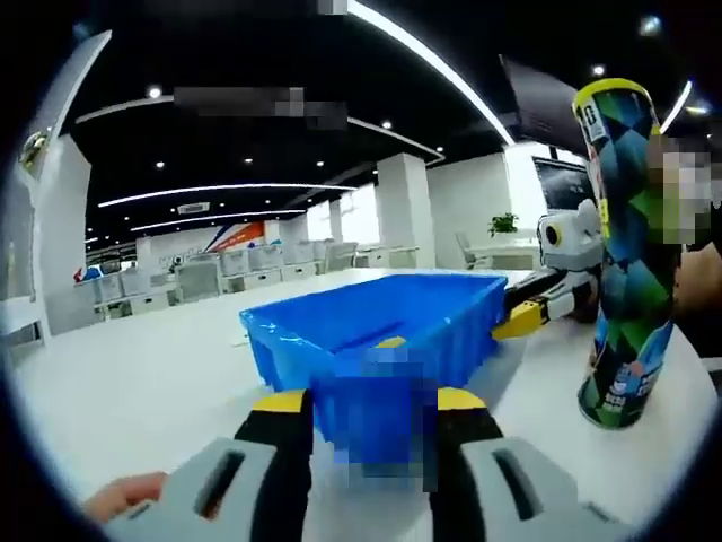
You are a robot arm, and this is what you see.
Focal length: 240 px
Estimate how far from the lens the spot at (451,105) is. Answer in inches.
Estimated at 103.1 in.

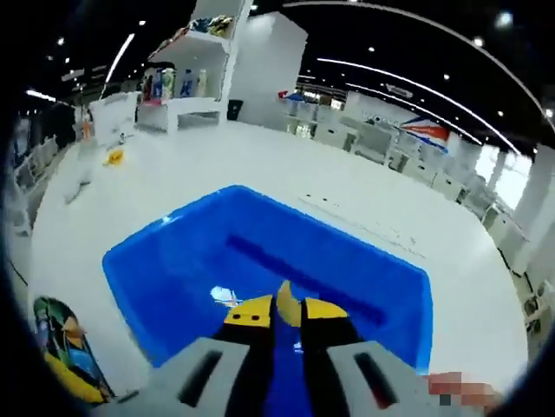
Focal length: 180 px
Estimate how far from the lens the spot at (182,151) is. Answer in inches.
Estimated at 19.0 in.

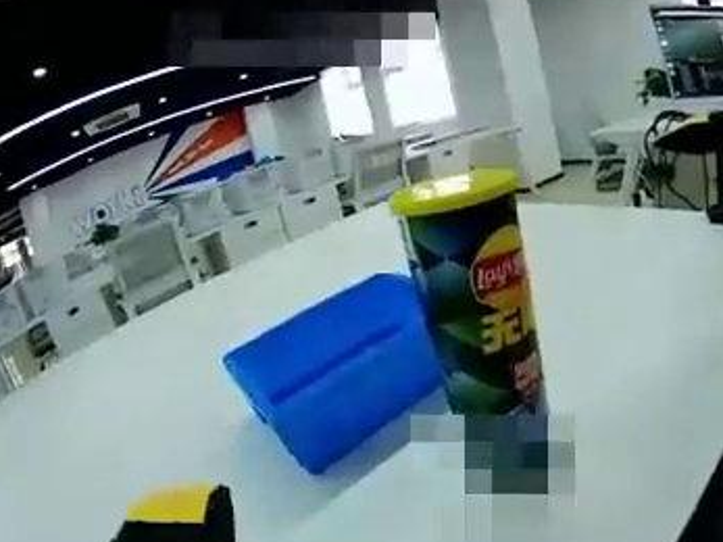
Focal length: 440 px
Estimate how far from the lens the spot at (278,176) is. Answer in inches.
Estimated at 106.6 in.

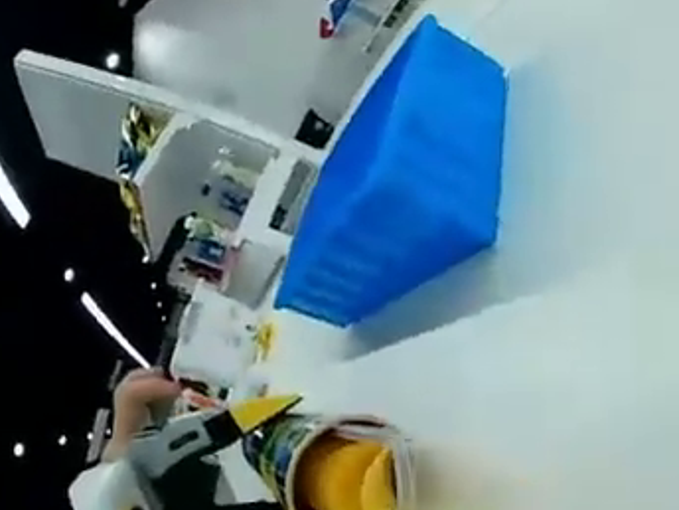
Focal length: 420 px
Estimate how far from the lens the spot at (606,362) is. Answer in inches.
Estimated at 4.3 in.

